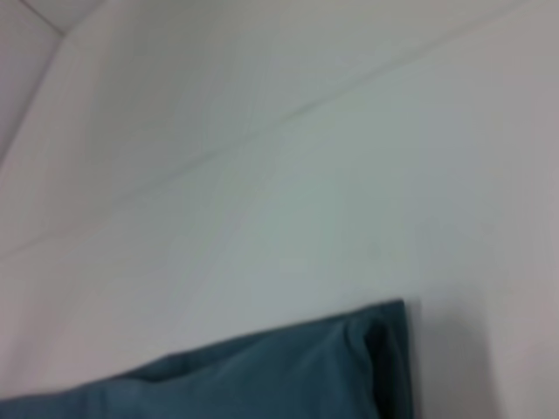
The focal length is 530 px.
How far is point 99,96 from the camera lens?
0.797 metres

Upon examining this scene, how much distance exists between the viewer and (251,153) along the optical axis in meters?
0.445

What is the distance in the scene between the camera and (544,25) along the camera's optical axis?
30.8cm

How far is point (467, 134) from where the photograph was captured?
0.304 metres

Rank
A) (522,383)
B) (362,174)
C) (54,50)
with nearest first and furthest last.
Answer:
(522,383)
(362,174)
(54,50)

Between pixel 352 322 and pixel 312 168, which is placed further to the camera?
pixel 312 168

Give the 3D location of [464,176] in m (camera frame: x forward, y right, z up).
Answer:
(0.291, 0.098, 0.019)

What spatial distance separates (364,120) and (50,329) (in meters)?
0.367

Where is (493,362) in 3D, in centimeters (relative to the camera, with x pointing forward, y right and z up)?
(23.3, 9.1, -6.6)

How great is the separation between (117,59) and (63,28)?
37.1 cm

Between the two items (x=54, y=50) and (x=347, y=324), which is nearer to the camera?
(x=347, y=324)

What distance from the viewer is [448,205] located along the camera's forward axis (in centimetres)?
28.8

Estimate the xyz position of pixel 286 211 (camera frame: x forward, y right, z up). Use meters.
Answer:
(0.375, 0.002, 0.000)

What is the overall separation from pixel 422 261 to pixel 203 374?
14.4 centimetres

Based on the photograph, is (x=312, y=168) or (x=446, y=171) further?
(x=312, y=168)

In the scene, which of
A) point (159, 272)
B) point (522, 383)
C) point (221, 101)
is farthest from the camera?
point (221, 101)

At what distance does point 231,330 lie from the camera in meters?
0.350

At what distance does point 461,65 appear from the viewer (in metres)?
0.335

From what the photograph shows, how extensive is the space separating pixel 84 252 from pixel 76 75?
0.500 metres

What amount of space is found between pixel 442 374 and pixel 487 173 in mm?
108

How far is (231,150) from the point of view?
0.468m

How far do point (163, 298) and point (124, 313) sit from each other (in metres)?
0.049

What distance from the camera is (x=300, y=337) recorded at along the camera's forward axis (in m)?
0.278
